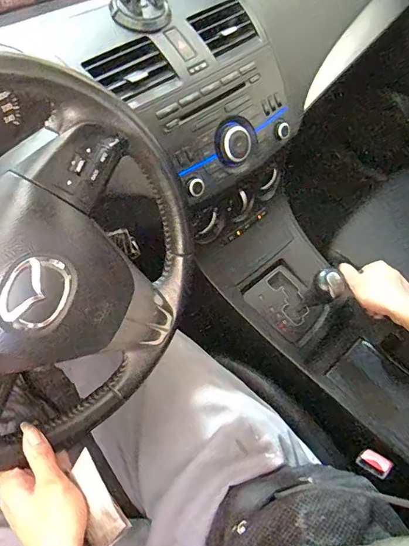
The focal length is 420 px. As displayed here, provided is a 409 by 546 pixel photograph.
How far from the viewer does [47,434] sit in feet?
1.42

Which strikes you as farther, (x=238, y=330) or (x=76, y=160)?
(x=238, y=330)

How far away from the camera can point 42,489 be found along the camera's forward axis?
0.38 m

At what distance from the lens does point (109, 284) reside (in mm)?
435

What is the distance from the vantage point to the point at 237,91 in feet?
2.00

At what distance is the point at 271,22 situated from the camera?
810 mm

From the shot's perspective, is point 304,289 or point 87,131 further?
point 304,289

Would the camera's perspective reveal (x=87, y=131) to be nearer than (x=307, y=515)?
Yes

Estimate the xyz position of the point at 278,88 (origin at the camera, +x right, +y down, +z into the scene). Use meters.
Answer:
(0.113, -0.280, 0.646)

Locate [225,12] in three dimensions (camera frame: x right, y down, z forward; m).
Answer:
(0.032, -0.401, 0.656)

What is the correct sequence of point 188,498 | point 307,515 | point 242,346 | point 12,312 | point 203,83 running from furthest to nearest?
point 242,346 > point 203,83 > point 188,498 > point 307,515 > point 12,312

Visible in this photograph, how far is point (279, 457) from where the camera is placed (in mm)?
545

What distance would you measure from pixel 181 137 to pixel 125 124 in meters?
0.19

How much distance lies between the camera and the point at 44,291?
368 millimetres

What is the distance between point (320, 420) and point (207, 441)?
20.4cm

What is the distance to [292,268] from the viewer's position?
742mm

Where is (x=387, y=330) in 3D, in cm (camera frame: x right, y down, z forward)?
(30.0, 9.4, 69.7)

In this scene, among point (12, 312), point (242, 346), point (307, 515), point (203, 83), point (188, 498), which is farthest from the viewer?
point (242, 346)

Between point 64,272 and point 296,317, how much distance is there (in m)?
0.44

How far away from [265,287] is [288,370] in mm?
141

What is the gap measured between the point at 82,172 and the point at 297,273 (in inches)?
18.31

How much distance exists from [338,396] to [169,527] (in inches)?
11.97

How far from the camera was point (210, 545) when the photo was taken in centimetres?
46.9
